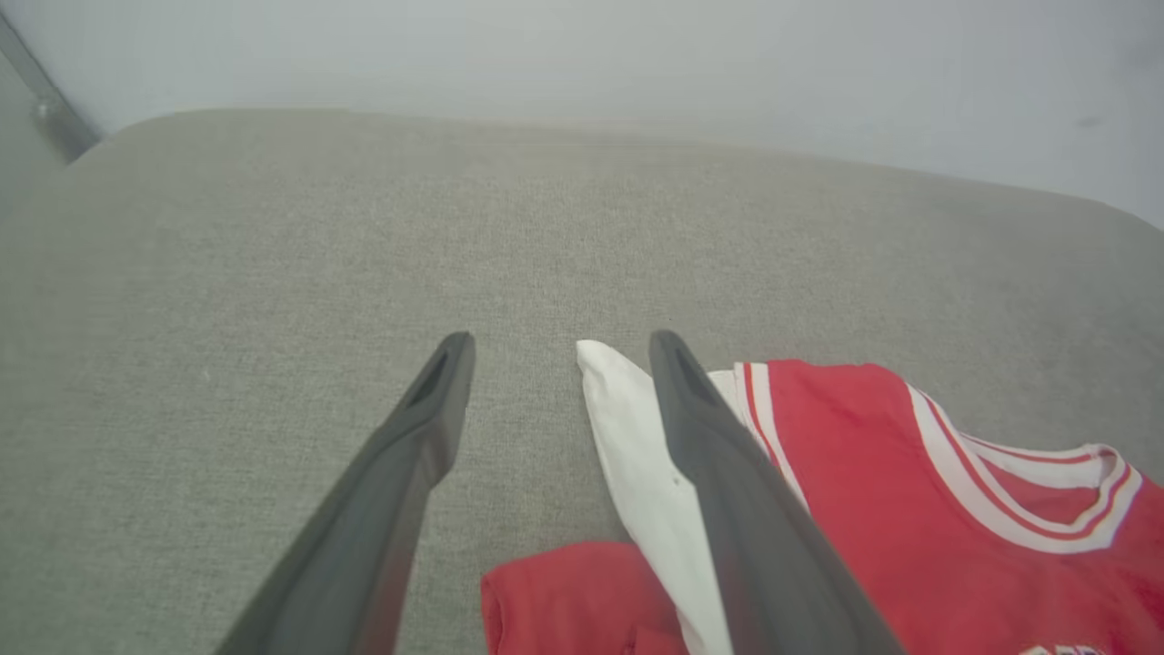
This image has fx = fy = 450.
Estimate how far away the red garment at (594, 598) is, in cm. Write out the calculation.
Real size: about 7.3 cm
Edge pixels: (482, 598), (668, 598)
Size in pixels = 668 - 482 = 186 px
Distance = focal length * real size / size in pixels = 450 * 7.3 / 186 = 17.7 cm
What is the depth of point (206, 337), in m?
0.225
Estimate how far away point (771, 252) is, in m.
0.312
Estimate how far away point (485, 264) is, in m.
0.274
